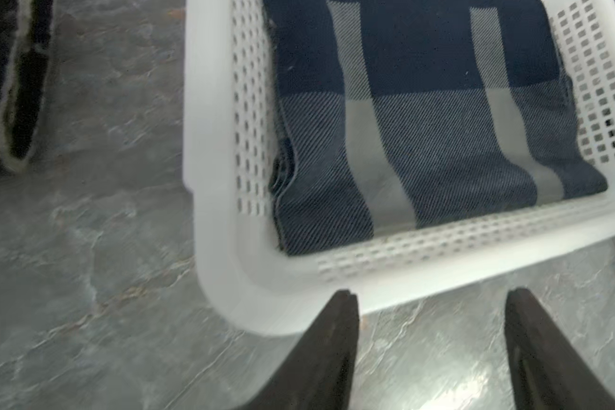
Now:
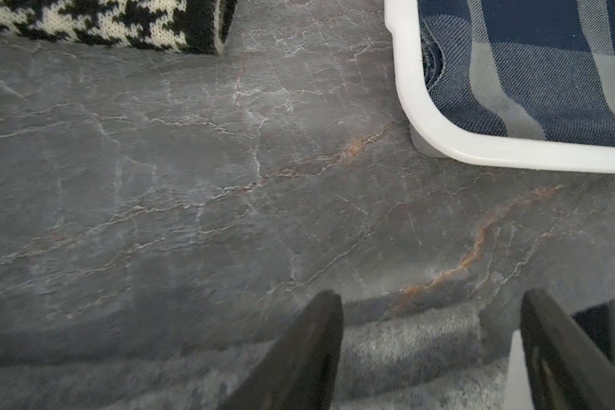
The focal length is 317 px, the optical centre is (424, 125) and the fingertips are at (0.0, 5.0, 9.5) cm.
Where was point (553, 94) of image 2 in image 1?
[442, 145]
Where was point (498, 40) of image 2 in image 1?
[381, 94]
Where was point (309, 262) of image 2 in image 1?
[166, 387]
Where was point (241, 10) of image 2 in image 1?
[53, 98]
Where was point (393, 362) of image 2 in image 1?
out of view
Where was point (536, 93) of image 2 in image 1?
[422, 148]
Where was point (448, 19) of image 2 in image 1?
[308, 97]
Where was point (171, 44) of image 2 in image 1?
out of view
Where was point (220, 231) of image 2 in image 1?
[48, 382]
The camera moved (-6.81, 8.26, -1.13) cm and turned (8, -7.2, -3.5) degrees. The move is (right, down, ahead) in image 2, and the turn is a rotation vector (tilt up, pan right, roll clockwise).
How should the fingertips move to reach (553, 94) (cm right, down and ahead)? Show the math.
In image 1: (442, 145)
Lens distortion: small
With the camera's turn undone = (442, 145) rotated by (-8, 7.2, 3.5) degrees = (481, 193)
Shift in y = 193 - 94 = 99 px
Pixels from centre = 193 - 125 = 68 px
Depth = (focal length × move down - pixels from centre × move ahead) / shift = (317 × 8.26 - 68 × (-1.13)) / 99 = (2618.42 - (-76.84)) / 99 = 2695.26 / 99 = 27.2 cm
Right of the camera ≈ 11.1 cm
Down from the camera ≈ -2.5 cm
From the fingertips = (right, down, depth) - fingertips = (11.1, -2.5, 27.2) - (0.0, 5.0, 9.5) = (11.1, -7.5, 17.7) cm
Would the fingertips close on that exact spot? no
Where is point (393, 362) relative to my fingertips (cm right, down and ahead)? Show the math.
In image 1: out of view, so can't triangulate
Depth ≈ 18.9 cm
Right of the camera ≈ -1.9 cm
Down from the camera ≈ 13.2 cm
From the fingertips = (right, down, depth) - fingertips = (-1.9, 13.2, 18.9) - (0.0, 5.0, 9.5) = (-1.9, 8.2, 9.4) cm
Would the fingertips close on that exact spot? no
